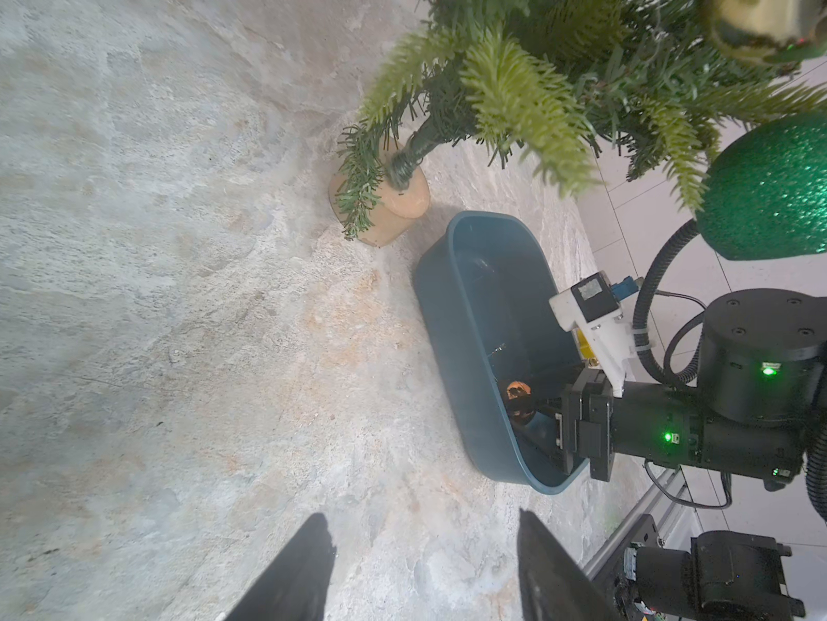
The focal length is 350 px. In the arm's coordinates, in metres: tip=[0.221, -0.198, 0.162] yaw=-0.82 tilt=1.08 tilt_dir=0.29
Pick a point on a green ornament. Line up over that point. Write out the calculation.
Green ornament: at (796, 182)
Where the gripper would land: (257, 513)
Offset right in the picture ≈ 0.121 m
Offset up in the picture ≈ 0.120 m
Picture right, in the arm's axes = (cos(yaw), sin(yaw)) = (cos(-0.82), sin(-0.82)) = (0.682, -0.731)
Picture up, in the arm's axes = (-sin(yaw), cos(yaw)) = (0.731, 0.682)
Move = offset right × picture right + offset up × picture up = 0.121 × (0.682, -0.731) + 0.120 × (0.731, 0.682) = (0.170, -0.007) m
New position = tip + move = (0.221, -0.198) + (0.170, -0.007) = (0.391, -0.205) m
Distance to move = √(0.170² + (-0.007)²) = 0.170 m
Lined up to begin with (within 0.02 m)? 0.170 ≥ 0.02, so no
